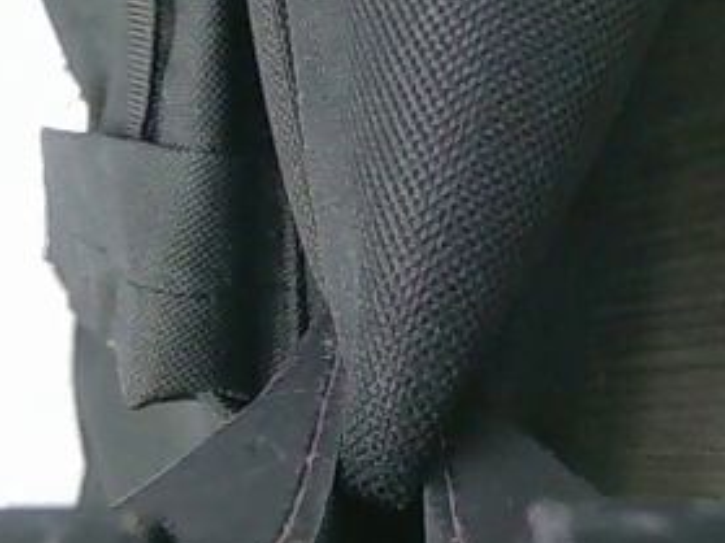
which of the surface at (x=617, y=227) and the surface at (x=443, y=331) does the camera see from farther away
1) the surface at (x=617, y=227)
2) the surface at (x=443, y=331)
1) the surface at (x=617, y=227)

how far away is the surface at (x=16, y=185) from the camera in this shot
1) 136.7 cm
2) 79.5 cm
2) 79.5 cm

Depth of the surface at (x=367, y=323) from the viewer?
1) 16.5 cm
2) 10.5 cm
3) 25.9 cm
2) 10.5 cm

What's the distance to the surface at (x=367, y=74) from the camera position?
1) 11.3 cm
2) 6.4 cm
1) 11.3 cm

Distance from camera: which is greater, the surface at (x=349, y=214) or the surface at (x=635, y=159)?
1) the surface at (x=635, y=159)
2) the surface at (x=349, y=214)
1) the surface at (x=635, y=159)

